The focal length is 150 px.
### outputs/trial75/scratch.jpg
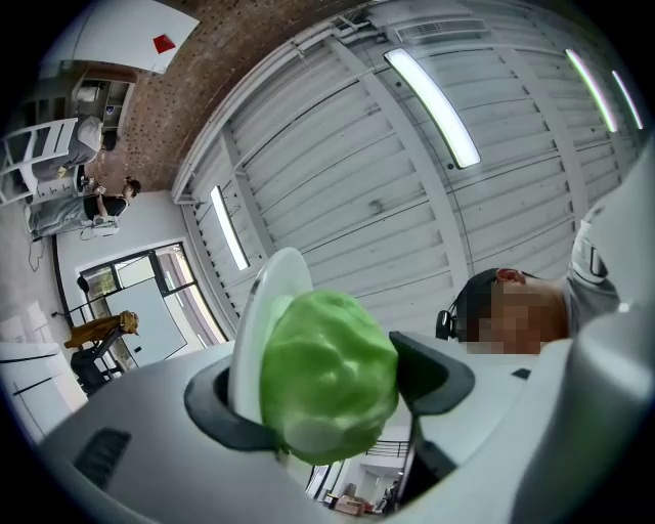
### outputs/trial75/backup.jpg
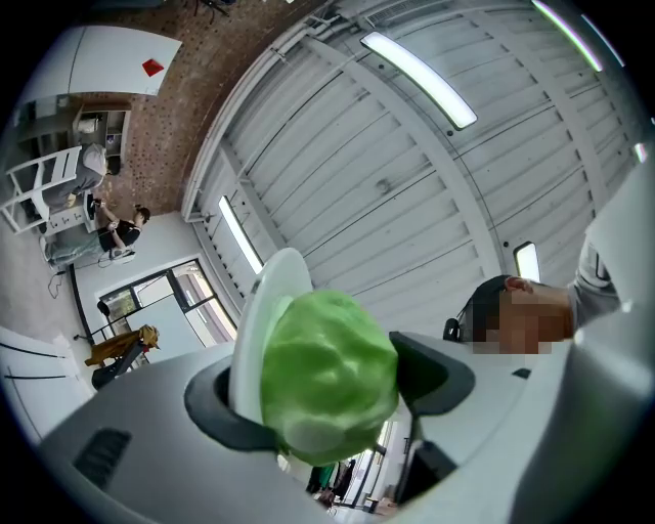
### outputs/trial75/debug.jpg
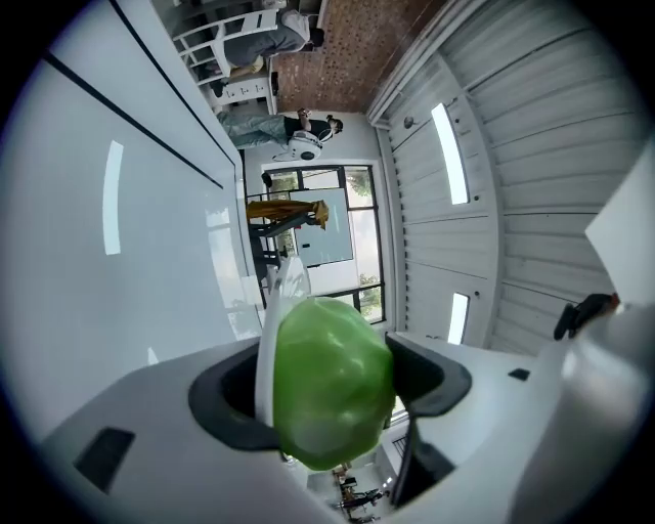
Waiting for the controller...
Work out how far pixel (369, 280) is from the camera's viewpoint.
3.30 meters

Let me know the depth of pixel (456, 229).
1.67 meters

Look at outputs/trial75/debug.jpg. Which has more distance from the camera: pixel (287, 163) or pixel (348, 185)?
pixel (348, 185)

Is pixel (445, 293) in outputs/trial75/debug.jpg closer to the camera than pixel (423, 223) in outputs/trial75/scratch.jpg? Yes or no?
no

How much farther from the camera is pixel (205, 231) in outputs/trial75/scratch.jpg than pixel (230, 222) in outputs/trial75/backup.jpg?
0.75 meters

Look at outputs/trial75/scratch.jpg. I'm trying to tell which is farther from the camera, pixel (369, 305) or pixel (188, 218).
pixel (188, 218)

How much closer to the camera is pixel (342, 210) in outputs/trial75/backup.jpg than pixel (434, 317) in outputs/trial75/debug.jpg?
0.70 meters

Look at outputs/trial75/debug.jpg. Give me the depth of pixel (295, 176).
2.70 meters

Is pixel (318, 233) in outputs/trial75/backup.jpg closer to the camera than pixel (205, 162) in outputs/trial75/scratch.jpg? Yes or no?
yes

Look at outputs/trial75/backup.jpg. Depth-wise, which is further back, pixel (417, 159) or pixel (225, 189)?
pixel (225, 189)

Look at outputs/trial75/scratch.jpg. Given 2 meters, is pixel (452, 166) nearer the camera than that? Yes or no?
yes

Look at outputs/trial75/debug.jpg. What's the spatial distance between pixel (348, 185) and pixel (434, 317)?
2.94 meters

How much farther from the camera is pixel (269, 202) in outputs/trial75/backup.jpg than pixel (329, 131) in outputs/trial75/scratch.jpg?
0.56 meters

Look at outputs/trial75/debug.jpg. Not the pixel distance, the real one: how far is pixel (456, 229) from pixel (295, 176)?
2.82 meters

